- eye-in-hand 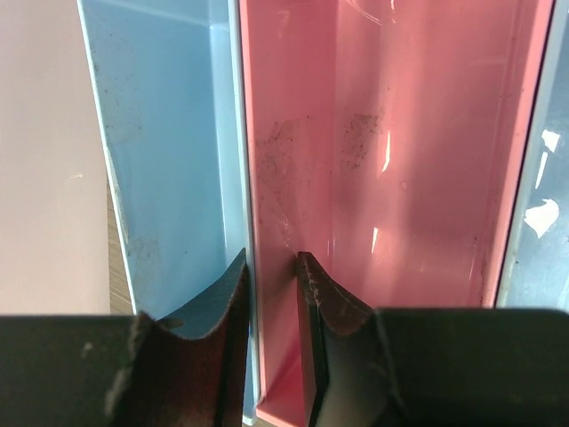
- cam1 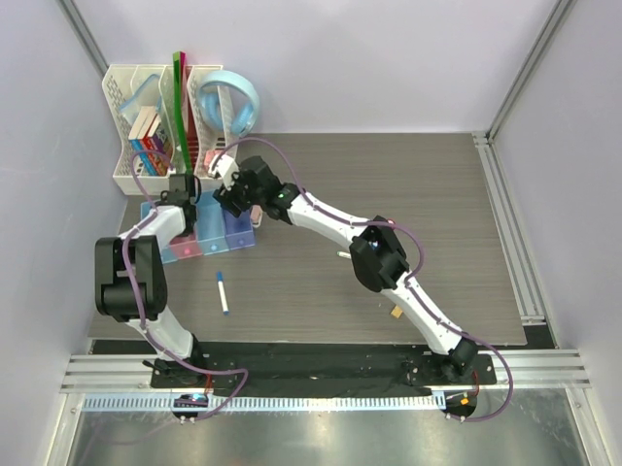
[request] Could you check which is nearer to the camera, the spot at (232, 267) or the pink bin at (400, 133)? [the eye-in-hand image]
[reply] spot at (232, 267)
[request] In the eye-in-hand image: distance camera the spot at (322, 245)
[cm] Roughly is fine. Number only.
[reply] 17
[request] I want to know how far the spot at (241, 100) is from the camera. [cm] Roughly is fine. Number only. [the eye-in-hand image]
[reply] 11
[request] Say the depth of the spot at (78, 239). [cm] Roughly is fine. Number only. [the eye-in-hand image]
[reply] 30
